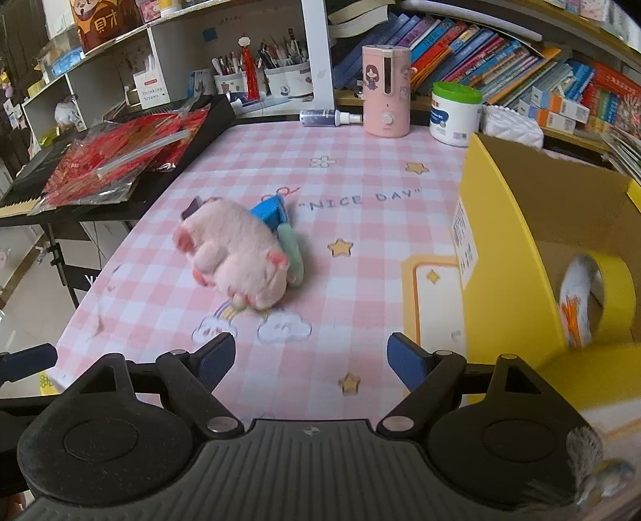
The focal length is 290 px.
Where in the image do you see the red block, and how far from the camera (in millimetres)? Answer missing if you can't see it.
missing
Distance from the open yellow box @ 508,256 to the spot at 108,277? Answer missing if you can't see it.
407 millimetres.
